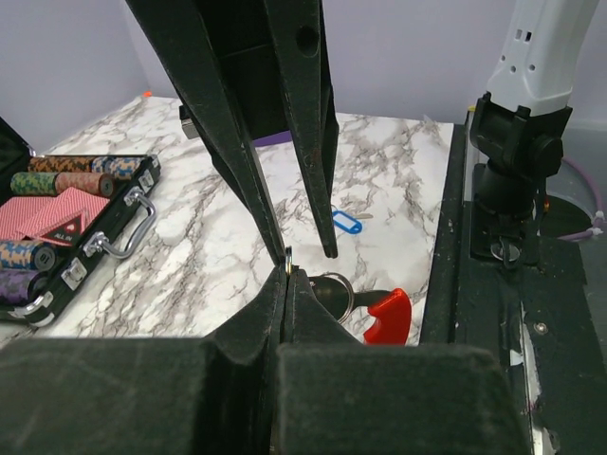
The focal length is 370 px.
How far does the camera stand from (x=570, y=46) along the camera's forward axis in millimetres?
324

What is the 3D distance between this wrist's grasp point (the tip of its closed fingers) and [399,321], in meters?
0.072

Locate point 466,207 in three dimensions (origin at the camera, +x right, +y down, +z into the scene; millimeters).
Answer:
(212, -33, 491)

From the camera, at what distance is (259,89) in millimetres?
140

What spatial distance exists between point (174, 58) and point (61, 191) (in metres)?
0.495

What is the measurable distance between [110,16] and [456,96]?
0.733 meters

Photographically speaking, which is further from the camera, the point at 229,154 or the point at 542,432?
the point at 542,432

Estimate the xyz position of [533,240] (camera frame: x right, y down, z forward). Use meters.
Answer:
(0.263, 0.010, 0.425)

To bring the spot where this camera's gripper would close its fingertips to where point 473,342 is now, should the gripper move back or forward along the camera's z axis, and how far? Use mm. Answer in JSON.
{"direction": "forward", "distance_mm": 195}

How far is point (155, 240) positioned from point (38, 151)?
1.343ft

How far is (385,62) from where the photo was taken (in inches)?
27.45

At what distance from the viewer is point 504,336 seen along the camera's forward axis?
0.345 m

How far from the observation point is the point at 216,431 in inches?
1.76

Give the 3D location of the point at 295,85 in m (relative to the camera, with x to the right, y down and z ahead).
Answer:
(-0.004, -0.053, 0.133)

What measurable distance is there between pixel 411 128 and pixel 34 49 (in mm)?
687

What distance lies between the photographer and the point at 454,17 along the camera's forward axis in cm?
61.5

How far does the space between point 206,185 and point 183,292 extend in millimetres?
211

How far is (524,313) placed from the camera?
0.358 meters

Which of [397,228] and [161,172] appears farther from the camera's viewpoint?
[161,172]

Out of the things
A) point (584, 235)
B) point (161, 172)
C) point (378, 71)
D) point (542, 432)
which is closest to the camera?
point (542, 432)

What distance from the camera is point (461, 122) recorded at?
28.55 inches

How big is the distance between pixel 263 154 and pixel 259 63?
0.500m

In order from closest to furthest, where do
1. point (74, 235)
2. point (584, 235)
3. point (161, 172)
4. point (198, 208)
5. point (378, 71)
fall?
1. point (584, 235)
2. point (74, 235)
3. point (198, 208)
4. point (161, 172)
5. point (378, 71)

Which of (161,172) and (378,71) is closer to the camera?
(161,172)

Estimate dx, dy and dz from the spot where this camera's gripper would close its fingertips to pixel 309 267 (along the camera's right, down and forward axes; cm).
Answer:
(1.0, 2.2, 27.6)

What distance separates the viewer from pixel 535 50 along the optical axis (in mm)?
328

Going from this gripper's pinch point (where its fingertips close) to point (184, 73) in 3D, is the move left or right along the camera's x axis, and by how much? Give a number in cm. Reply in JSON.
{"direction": "left", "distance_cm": 3.6}
